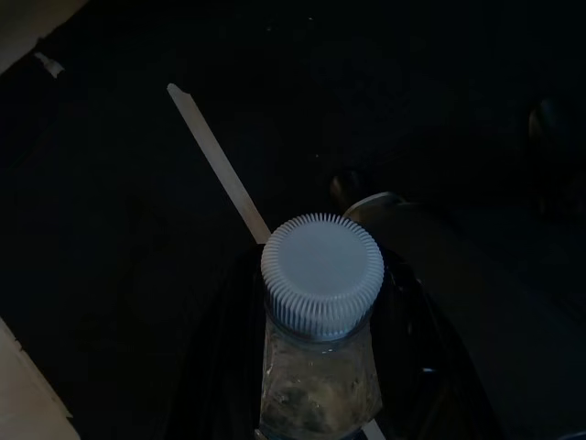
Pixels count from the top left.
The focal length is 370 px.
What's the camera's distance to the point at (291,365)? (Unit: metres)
0.083 metres
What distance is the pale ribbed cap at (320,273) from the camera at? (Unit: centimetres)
8.0 centimetres
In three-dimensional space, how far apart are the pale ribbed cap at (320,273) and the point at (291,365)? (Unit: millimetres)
22 millimetres
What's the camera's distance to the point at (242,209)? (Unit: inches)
23.4 inches
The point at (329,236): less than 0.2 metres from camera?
yes
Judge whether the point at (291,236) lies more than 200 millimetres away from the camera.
no
